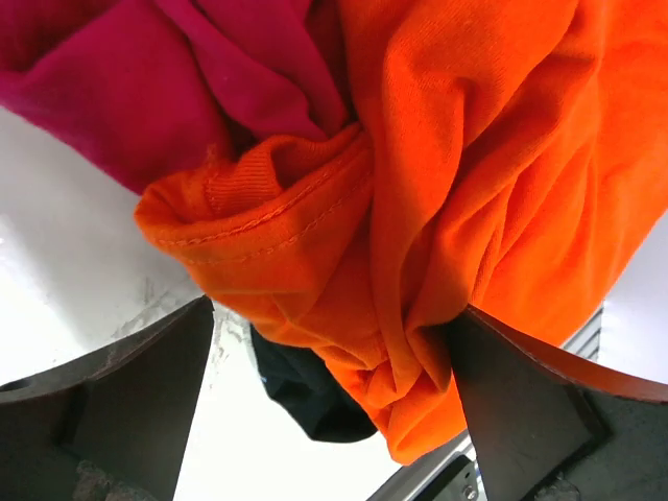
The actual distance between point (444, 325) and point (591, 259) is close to 3 inches.
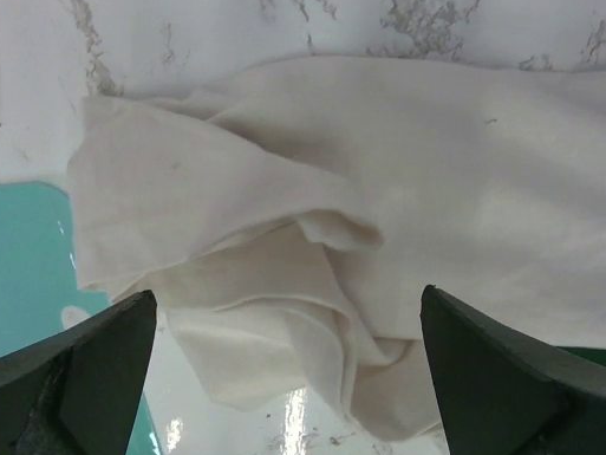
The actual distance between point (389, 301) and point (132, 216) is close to 4 inches.
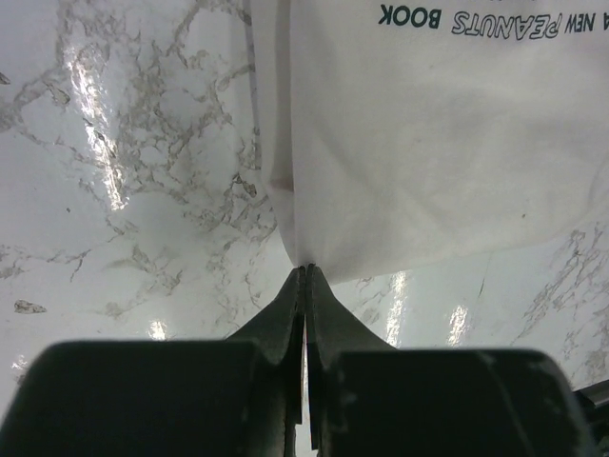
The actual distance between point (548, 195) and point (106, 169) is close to 8 inches.
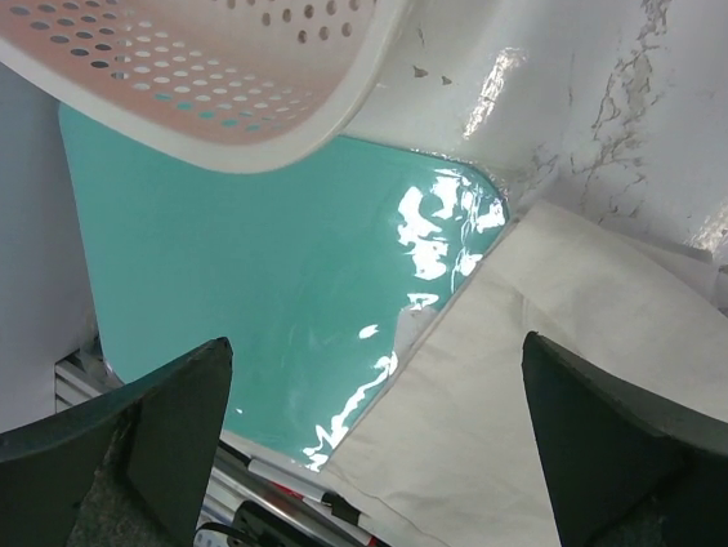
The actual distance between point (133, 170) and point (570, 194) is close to 11 inches.
